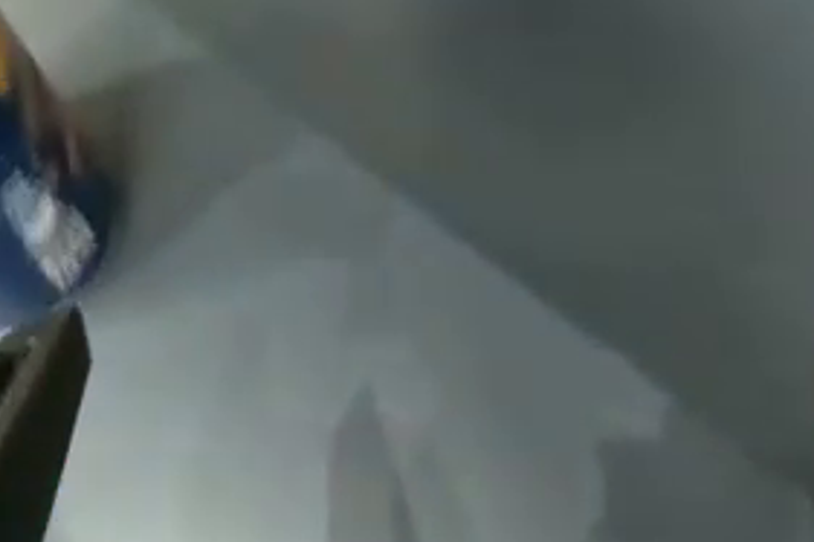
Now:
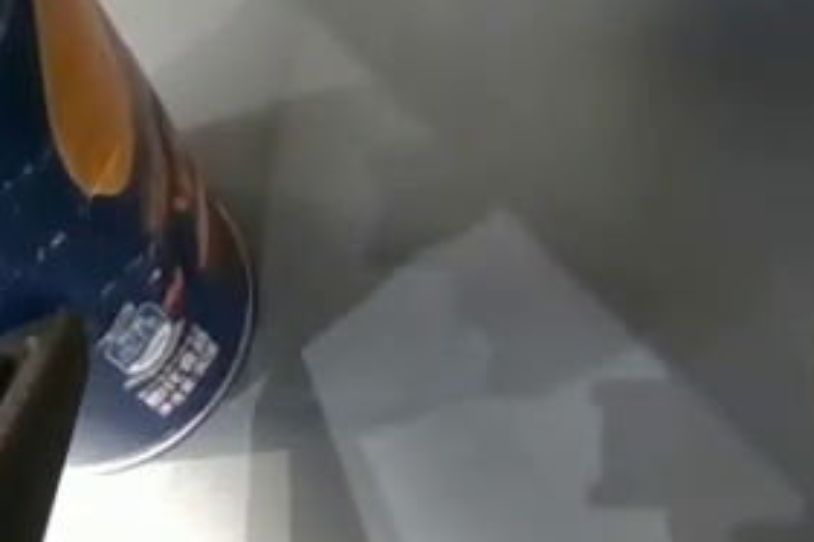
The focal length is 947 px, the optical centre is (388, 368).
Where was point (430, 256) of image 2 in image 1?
[253, 171]
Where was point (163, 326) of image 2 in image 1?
[46, 197]
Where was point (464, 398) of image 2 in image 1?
[285, 265]
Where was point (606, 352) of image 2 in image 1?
[387, 223]
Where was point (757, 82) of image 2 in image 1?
[487, 28]
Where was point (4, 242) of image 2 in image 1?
out of view
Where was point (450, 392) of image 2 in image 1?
[274, 262]
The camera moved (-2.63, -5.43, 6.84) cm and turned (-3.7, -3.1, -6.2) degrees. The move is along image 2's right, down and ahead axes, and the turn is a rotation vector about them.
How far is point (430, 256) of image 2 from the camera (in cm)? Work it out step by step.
Same point in image 1: (253, 171)
Lens distortion: small
With the camera's turn undone = (253, 171) rotated by (3.7, 3.1, 6.2) degrees = (329, 97)
Shift in y = 97 − 256 = -159 px
Pixels from centre = 97 − 368 = -271 px
Depth = (focal length × move down − pixels from centre × move ahead) / shift = (947 × (-5.43) − (-271) × 6.84) / (-159) = (-5142.21 − (-1853.64)) / (-159) = -3288.57 / (-159) = 20.7 cm
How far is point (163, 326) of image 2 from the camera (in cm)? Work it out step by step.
Same point in image 1: (46, 197)
Lens distortion: small
With the camera's turn undone = (46, 197) rotated by (3.7, 3.1, 6.2) degrees = (122, 103)
Shift in y = 103 − 326 = -223 px
Pixels from centre = 103 − 368 = -265 px
Depth = (focal length × move down − pixels from centre × move ahead) / shift = (947 × (-5.43) − (-265) × 6.84) / (-223) = (-5142.21 − (-1812.6)) / (-223) = -3329.61 / (-223) = 14.9 cm
